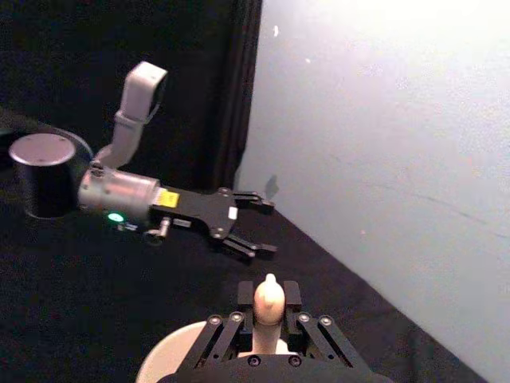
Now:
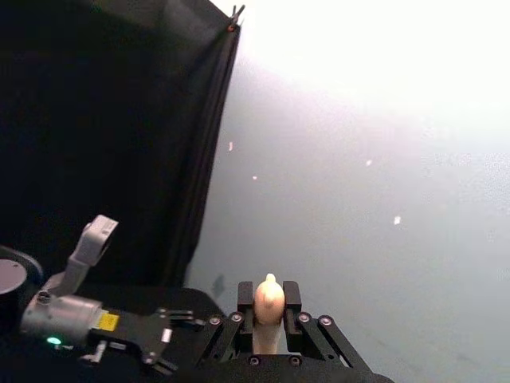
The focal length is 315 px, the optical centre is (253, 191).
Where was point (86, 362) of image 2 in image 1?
[151, 237]
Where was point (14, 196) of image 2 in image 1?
[55, 101]
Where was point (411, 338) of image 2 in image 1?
out of view
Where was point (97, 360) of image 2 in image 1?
[163, 234]
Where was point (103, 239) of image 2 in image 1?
[151, 85]
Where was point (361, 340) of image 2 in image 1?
[452, 221]
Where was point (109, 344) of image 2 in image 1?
[173, 221]
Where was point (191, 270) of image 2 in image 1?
[241, 173]
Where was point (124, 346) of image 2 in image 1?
[189, 223]
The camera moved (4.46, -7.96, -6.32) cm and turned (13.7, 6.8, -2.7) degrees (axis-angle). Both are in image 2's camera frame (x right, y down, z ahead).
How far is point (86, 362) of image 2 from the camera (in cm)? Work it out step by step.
Same point in image 1: (151, 237)
Lens distortion: small
Without the rotation = (151, 237) rotated by (-13.7, -6.8, 2.7) degrees = (95, 316)
Parallax in y = 316 - 362 = -46 px
Pixels from centre = 316 - 191 = 125 px
Depth = (focal length * move down - pixels from centre * move ahead) / parallax = (315 * (-7.96) - 125 * (-6.32)) / (-46) = (-2507.4 - (-790)) / (-46) = -1717.4 / (-46) = 37.3 cm
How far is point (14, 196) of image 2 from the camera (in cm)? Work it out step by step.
Same point in image 1: (55, 101)
Lens distortion: small
Without the rotation = (55, 101) rotated by (-13.7, -6.8, 2.7) degrees = (12, 164)
Parallax in y = 164 - 196 = -32 px
Pixels from centre = 164 - 191 = -27 px
Depth = (focal length * move down - pixels from centre * move ahead) / parallax = (315 * (-7.96) - (-27) * (-6.32)) / (-32) = (-2507.4 - 170.64) / (-32) = -2678.04 / (-32) = 83.7 cm
